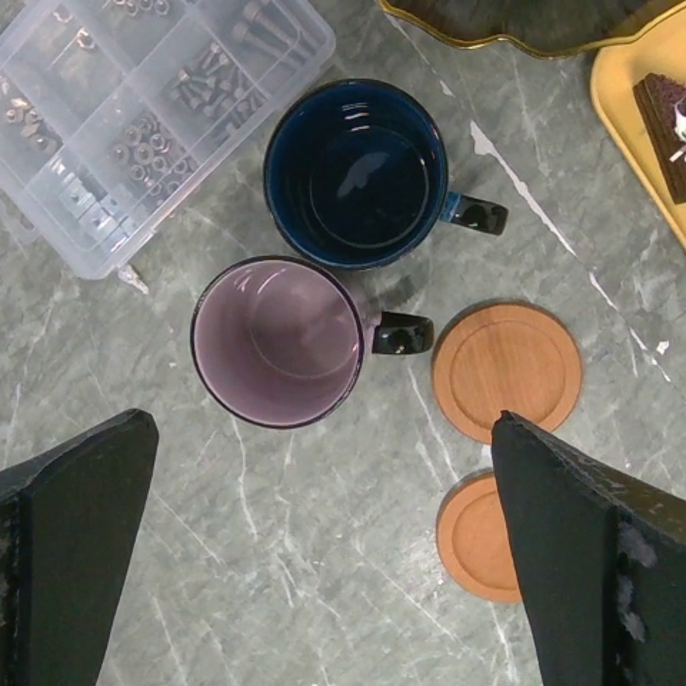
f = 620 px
If each object's y is its pixel distance from the top edge of the image, which is nearer zero, the navy mug at (360,199) or the mauve mug at (285,335)?

The navy mug.

If you cropped rows off the bottom of the photo one at a time, which of the mauve mug at (285,335) or the navy mug at (360,199) would disappear first?

The mauve mug.

